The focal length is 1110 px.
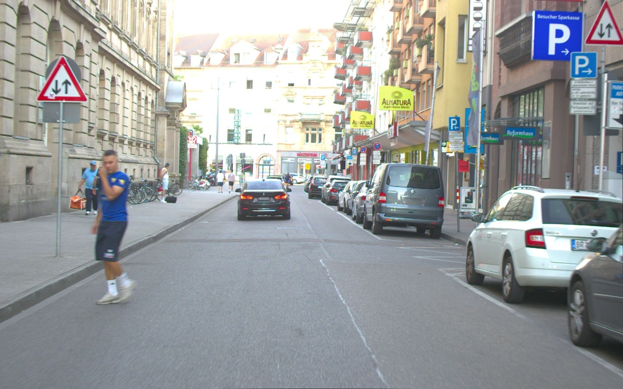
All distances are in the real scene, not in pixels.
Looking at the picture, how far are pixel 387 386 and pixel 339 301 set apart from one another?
5.18m

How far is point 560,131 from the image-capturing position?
96.7 feet

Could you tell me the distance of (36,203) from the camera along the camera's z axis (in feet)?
96.1

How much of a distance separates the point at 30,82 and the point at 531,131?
13.8m

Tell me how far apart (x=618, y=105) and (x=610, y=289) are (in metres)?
8.20

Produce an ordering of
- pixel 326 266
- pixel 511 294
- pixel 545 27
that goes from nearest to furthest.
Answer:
1. pixel 511 294
2. pixel 326 266
3. pixel 545 27

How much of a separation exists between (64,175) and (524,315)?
24995 millimetres

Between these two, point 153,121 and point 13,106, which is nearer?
point 13,106

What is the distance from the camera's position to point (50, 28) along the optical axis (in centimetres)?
3176

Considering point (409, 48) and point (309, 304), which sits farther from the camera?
point (409, 48)

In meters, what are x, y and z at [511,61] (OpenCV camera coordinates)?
(6.97, -4.41, 38.24)

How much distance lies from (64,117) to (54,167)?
4223 millimetres

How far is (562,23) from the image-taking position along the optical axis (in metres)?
27.2

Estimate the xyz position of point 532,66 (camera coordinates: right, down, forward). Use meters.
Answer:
(6.66, -3.67, 33.12)

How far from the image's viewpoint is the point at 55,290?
1359 centimetres

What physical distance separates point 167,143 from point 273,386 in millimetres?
63597

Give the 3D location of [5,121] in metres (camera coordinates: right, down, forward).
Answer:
(-7.58, -1.72, 27.72)

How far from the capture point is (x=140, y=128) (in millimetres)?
59581

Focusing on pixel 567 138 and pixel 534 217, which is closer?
pixel 534 217

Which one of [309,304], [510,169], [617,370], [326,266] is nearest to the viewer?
[617,370]

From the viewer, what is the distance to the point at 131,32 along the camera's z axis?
178 feet

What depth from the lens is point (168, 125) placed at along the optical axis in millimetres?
70762

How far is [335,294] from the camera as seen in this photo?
14.0 metres
